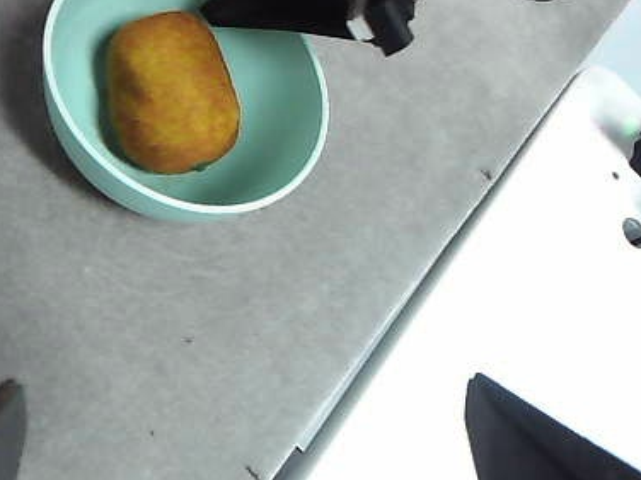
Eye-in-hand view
So how far away from us is pixel (x=91, y=101) in this picture? Give it in inches.
=> Around 13.0 inches
Could you check which is nearer to the camera, pixel (x=606, y=148) or pixel (x=2, y=377)?
=> Pixel (x=2, y=377)
If you measured from the camera, would pixel (x=585, y=261) or pixel (x=161, y=436) be closer?
=> Pixel (x=161, y=436)
